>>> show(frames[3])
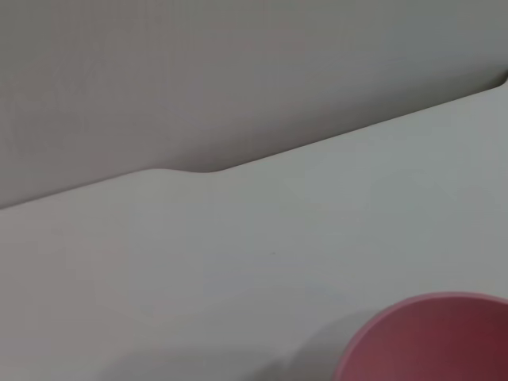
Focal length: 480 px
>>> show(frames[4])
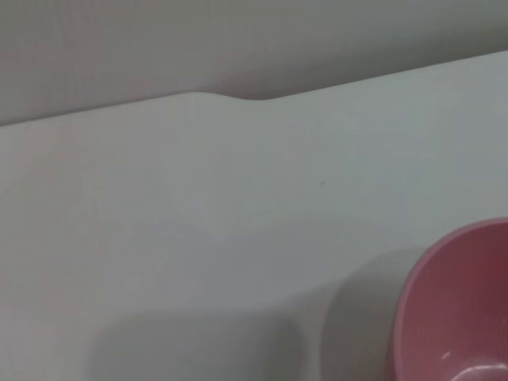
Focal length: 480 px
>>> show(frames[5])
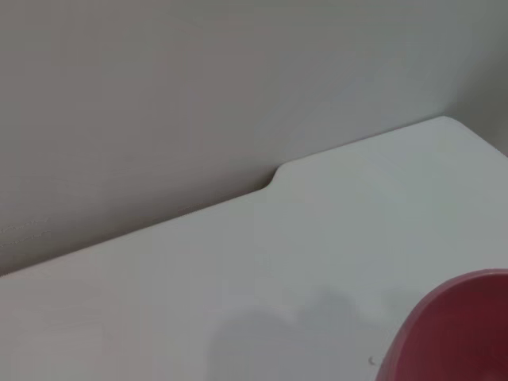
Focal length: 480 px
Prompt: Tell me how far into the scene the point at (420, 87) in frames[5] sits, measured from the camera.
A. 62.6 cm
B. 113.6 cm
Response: A.

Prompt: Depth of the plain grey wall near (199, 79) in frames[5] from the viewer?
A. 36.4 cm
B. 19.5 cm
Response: A.

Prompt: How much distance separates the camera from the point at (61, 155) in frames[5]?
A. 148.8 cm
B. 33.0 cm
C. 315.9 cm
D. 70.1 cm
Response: B.

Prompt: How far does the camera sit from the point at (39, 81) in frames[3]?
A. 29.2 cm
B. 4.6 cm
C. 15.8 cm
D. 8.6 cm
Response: A.

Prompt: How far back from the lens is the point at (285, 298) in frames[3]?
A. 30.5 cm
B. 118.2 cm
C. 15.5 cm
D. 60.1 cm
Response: A.

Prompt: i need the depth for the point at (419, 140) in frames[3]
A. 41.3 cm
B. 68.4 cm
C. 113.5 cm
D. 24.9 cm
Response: A.

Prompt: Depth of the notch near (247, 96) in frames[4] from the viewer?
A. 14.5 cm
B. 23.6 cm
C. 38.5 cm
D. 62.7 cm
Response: C.

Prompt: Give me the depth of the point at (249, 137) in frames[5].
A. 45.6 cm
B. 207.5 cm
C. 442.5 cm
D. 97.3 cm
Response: A.

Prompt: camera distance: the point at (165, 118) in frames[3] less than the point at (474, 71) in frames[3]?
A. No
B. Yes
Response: B.

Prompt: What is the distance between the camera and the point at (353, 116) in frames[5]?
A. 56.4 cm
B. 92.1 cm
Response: A.

